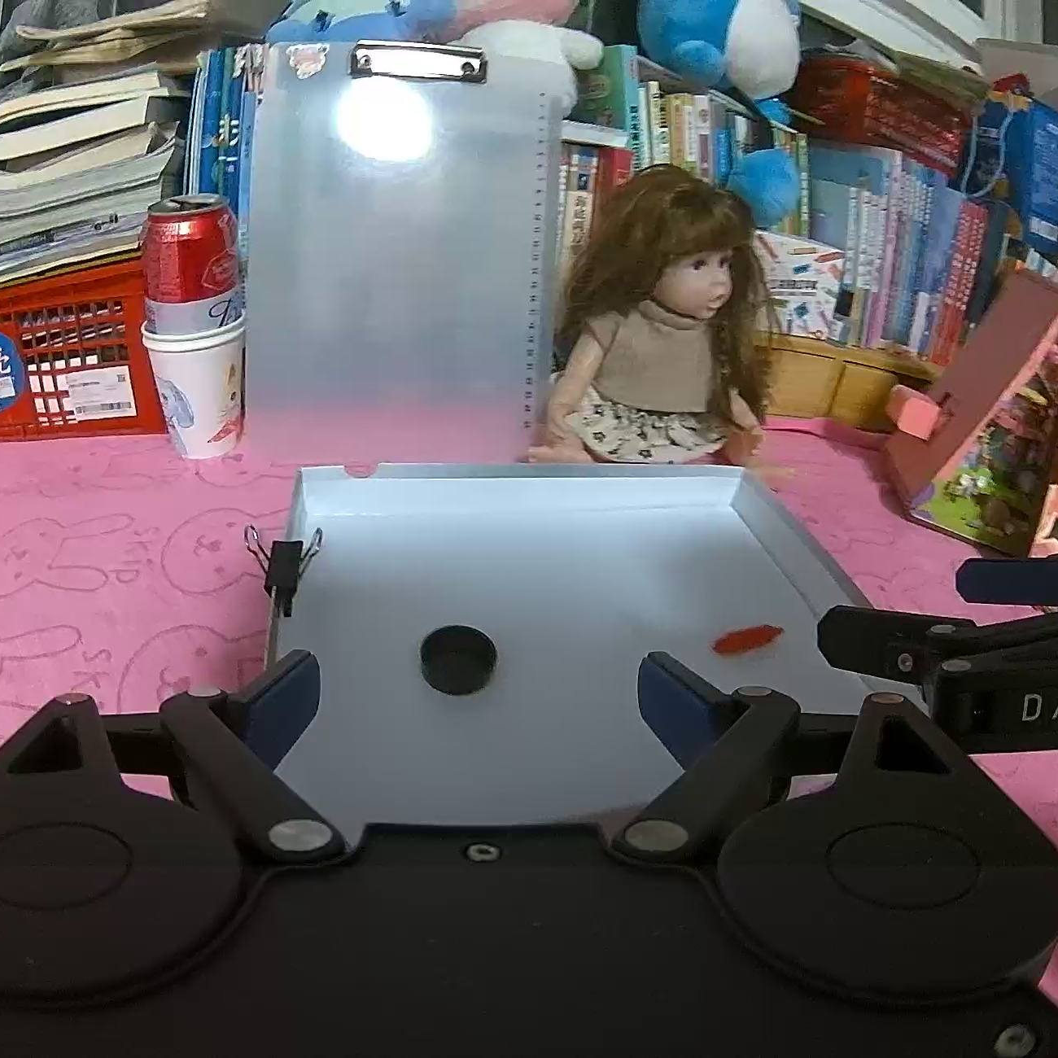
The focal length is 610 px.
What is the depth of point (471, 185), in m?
0.39
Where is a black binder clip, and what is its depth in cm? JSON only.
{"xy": [285, 562], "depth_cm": 27.2}
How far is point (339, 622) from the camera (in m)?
0.29
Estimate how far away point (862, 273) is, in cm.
50.6
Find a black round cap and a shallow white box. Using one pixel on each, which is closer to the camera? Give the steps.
Black round cap: pixel (458, 657), depth ≈ 26.5 cm
Shallow white box: pixel (527, 538), depth ≈ 35.7 cm
Compare the depths: 26.5 < 35.7
Closer to the camera: black round cap
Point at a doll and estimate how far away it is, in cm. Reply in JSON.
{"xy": [666, 326], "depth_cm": 42.5}
